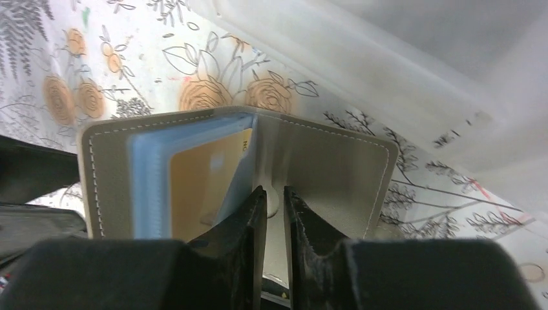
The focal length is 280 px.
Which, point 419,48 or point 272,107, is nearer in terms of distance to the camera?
point 419,48

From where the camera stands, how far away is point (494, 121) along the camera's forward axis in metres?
0.067

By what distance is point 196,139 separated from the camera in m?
0.103

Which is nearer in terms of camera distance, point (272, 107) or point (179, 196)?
point (179, 196)

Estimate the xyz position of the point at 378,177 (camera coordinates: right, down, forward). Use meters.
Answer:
(0.048, 0.009, 0.131)

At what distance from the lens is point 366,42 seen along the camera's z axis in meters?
0.078

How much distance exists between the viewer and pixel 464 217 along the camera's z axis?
0.121m

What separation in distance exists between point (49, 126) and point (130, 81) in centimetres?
11.7

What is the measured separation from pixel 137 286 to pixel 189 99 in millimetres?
149

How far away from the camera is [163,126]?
10.7cm

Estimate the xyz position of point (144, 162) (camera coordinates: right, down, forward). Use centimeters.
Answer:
(-4.3, 0.1, 9.0)

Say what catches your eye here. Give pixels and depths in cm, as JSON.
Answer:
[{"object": "tan credit card", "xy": [203, 184], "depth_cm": 11.0}]

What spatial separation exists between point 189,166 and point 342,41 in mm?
66

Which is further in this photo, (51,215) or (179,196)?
(51,215)

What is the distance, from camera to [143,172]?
0.091 meters

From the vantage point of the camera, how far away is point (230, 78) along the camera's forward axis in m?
0.149

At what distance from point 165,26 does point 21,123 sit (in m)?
0.204

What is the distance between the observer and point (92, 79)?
196 millimetres
